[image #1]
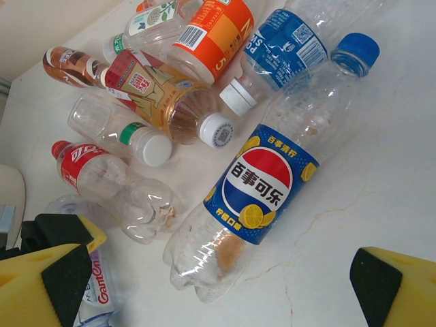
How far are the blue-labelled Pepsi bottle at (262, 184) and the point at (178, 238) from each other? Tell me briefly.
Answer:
Around 7.8cm, point to point.
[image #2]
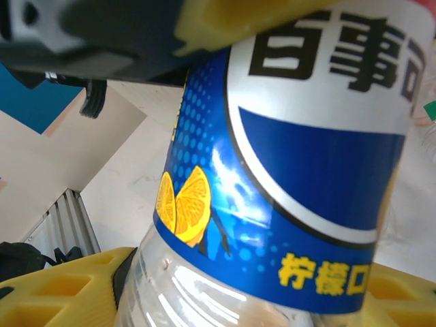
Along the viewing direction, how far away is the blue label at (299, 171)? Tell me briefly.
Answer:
Its depth is about 5.2cm.
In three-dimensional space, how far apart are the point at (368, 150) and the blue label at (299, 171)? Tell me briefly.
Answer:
About 1.5cm.
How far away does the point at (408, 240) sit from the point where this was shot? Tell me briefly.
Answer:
The camera is 22.7cm from the point at (408, 240).
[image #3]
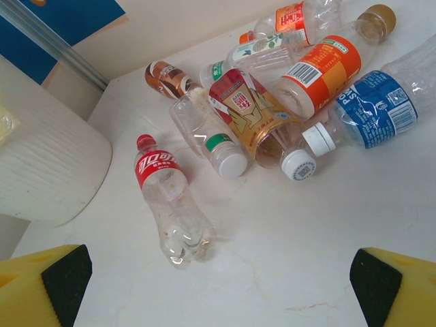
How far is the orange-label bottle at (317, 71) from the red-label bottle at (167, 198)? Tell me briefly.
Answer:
I get 22.1cm.
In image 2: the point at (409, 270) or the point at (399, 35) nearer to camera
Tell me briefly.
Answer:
It's the point at (399, 35).
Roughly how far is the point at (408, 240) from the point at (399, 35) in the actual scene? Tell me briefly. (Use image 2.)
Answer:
Approximately 23.6cm.
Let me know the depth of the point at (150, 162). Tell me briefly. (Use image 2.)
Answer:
Roughly 51.4cm from the viewpoint.
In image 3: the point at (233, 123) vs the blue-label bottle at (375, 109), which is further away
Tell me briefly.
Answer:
It would be the point at (233, 123).
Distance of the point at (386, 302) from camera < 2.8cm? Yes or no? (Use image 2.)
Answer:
no
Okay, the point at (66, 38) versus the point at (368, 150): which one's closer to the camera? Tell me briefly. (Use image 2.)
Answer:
The point at (66, 38), by the look of it.
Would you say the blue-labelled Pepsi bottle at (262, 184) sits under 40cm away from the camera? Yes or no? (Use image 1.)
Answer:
yes
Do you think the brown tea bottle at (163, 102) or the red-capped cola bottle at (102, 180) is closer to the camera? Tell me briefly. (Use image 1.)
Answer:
the brown tea bottle
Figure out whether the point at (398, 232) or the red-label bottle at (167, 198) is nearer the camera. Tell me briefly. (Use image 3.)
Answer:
The point at (398, 232), by the look of it.
